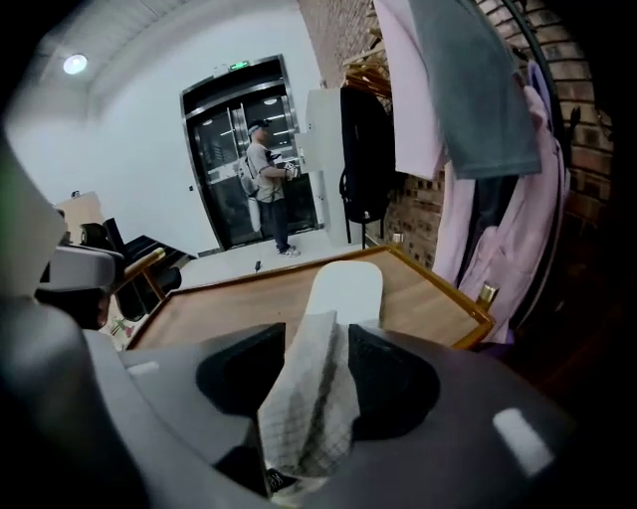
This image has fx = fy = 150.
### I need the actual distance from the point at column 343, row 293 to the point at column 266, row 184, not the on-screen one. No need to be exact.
I'd say 1657 mm.

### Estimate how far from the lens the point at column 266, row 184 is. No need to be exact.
1528 mm from the camera.

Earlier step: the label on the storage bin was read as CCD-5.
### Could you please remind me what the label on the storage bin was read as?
CCD-5

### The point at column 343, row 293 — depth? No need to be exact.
202 mm, roughly.

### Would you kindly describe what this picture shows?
A gripper holds a pale checked cloth near a wooden surface, with clothes hanging by a brick wall on the right and a person in a cap standing near dark glass doors in the background.

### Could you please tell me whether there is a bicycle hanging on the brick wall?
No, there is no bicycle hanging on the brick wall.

